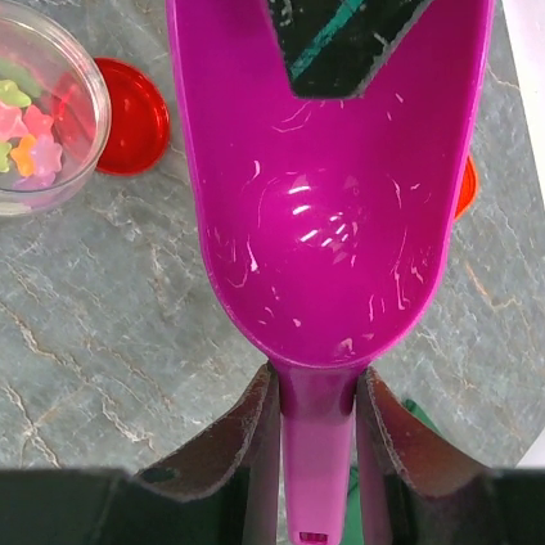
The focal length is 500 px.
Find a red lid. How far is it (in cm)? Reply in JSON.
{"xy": [139, 136], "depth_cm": 30.4}
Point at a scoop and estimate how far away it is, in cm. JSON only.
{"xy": [324, 198], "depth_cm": 11.9}
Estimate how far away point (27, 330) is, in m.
0.28
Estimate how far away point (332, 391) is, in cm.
13.7
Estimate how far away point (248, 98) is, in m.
0.11
